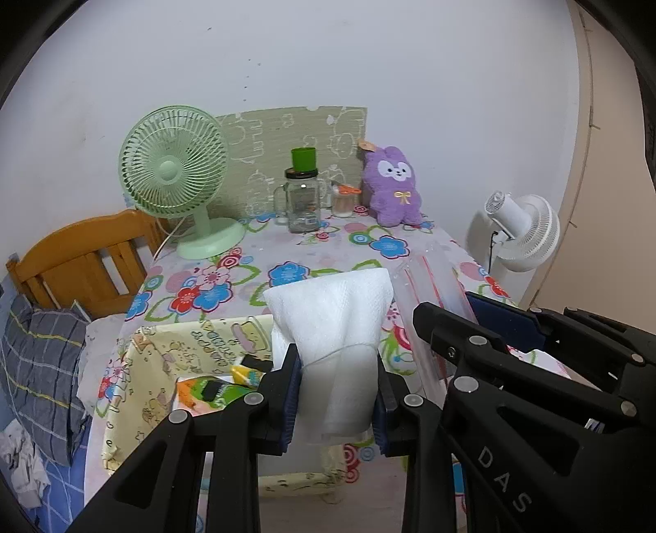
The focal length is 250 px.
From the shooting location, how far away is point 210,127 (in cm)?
31.8

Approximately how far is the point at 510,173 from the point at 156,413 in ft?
3.735

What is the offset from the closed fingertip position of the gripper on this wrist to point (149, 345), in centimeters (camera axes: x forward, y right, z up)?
(7.9, -19.0, -2.7)

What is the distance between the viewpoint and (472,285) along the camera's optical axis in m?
0.409

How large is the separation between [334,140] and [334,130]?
0.028m

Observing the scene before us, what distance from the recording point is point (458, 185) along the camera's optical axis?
70.4 cm

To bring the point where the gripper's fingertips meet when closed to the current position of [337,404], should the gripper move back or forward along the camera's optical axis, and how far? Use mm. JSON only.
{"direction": "back", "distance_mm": 47}

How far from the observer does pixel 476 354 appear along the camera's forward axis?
69 mm

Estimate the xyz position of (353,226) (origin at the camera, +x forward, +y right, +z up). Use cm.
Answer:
(57.7, 5.4, 14.0)

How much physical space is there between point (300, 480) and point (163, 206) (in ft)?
1.475

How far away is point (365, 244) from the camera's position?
1.676 feet

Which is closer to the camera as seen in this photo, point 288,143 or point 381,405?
point 381,405

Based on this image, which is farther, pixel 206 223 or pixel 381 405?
pixel 206 223

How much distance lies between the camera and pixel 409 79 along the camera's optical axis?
47.1cm

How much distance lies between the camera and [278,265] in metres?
0.457

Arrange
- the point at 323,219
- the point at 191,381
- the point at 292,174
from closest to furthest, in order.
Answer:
the point at 191,381 < the point at 292,174 < the point at 323,219

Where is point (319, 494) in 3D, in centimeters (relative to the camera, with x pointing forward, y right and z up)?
(17.6, -1.0, -19.4)

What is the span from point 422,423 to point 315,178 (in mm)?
504

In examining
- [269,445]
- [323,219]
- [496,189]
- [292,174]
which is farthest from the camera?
[496,189]

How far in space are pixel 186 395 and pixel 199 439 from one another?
17.3 centimetres

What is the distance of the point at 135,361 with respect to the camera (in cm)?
18.5

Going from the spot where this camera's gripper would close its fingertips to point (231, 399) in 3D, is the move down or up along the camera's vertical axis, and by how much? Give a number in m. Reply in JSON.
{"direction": "down", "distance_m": 0.065}

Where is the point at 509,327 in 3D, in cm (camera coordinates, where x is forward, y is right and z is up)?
(9.7, 8.5, -2.0)

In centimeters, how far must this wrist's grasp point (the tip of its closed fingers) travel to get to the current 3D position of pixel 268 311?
24.9

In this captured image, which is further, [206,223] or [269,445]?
[206,223]

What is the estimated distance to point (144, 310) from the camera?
359 mm

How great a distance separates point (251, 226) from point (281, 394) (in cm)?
57.1
